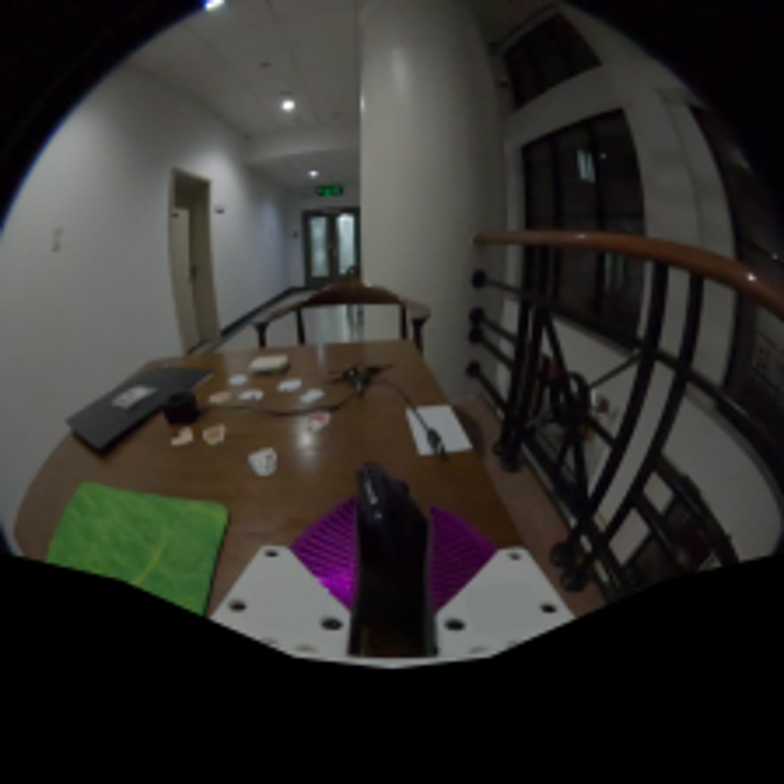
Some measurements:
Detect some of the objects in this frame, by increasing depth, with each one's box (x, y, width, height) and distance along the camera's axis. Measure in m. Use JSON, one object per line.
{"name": "white sticker", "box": [248, 448, 28, 28], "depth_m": 0.304}
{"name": "white paper", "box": [406, 406, 66, 49], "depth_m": 0.389}
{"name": "wooden chair", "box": [256, 280, 174, 70], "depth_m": 1.235}

